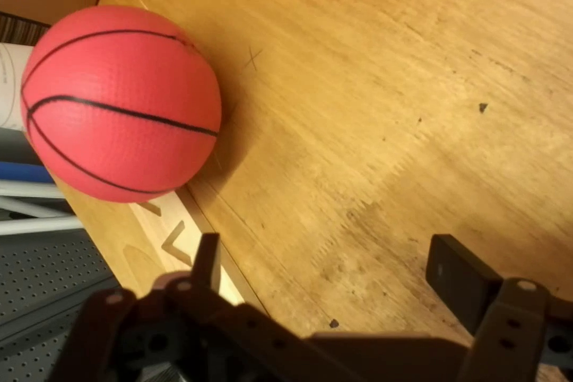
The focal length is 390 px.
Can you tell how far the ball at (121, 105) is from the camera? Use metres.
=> It's roughly 0.199 m from the lens.
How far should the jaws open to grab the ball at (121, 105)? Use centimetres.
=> 10.9 cm
